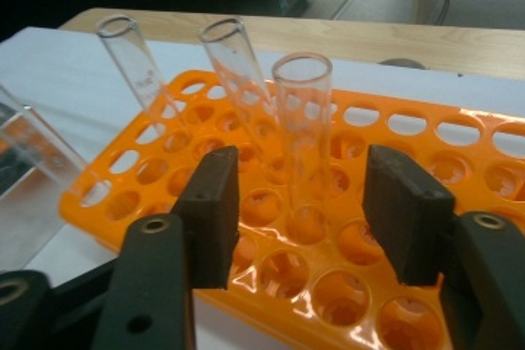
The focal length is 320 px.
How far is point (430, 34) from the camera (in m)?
0.309
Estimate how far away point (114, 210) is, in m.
0.155
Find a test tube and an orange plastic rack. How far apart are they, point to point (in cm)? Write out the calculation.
Test tube: pixel (222, 37), depth ≈ 9.9 cm
Orange plastic rack: pixel (315, 290), depth ≈ 11.2 cm
Difference in the image plane ≈ 9.0 cm
Depth difference = 11.2 - 9.9 = 1.3 cm
Distance = √(difference in the image plane² + depth difference²) = √(9.0² + 1.3²) = 9.1 cm
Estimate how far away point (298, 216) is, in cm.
13.1
